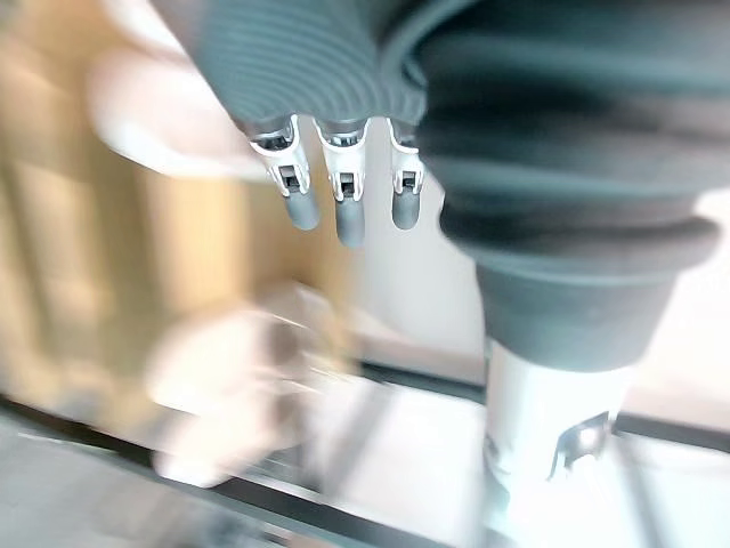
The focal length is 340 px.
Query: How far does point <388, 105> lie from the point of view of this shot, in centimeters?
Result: 6.6 cm
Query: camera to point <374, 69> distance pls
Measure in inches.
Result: 2.2 in
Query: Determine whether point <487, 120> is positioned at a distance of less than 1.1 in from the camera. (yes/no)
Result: no
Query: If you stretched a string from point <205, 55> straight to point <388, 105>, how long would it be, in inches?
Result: 1.3 in
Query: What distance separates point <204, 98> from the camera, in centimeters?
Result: 26.0 cm
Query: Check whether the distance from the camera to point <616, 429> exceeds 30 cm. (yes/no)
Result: yes
